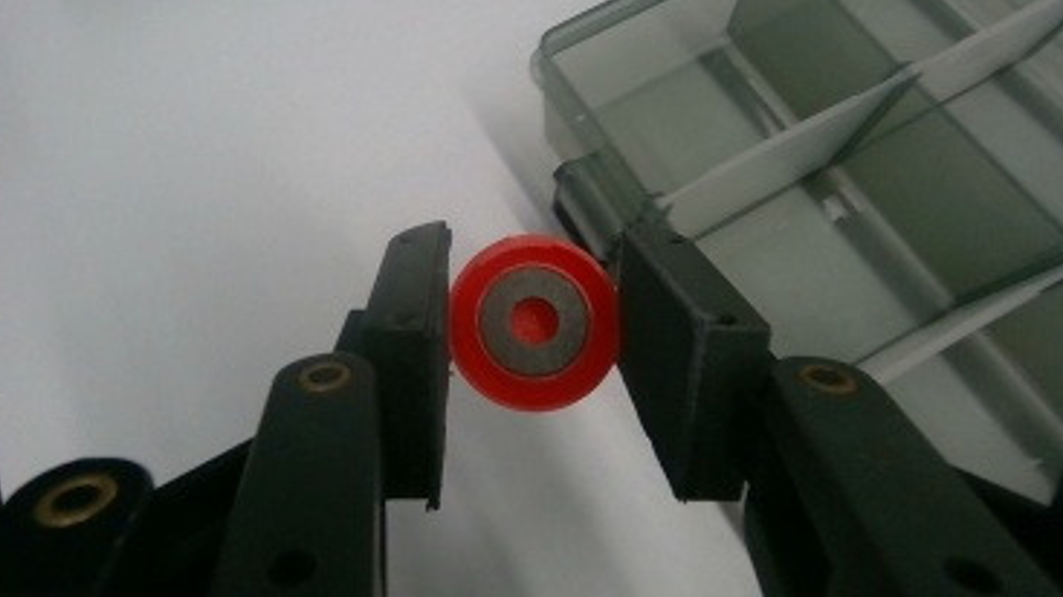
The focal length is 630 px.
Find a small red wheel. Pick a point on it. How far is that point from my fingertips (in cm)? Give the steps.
Where the fingertips would meet: at (526, 285), depth ≈ 11.2 cm
Small red wheel: at (534, 302), depth ≈ 9.0 cm
Ahead = object depth - fingertip depth = 9.0 - 11.2 = -2.2 cm
Right of the fingertips ≈ -0.1 cm
Down from the fingertips ≈ 0.1 cm
Distance = √(ahead² + right² + down²) = √((-2.2)² + (-0.1)² + 0.1²) = 2.2 cm
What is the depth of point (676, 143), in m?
0.176
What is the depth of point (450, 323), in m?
0.090
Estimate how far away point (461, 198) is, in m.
0.178
